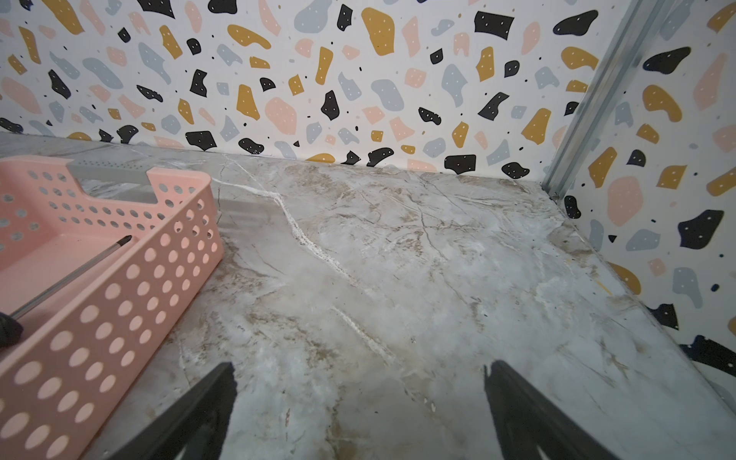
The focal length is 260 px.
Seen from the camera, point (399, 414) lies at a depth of 17 centimetres.
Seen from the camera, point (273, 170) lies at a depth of 42 centimetres.
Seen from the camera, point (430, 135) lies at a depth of 46 centimetres.
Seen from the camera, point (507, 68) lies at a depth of 39 centimetres.
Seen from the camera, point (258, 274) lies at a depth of 26 centimetres.
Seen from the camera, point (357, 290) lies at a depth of 25 centimetres.
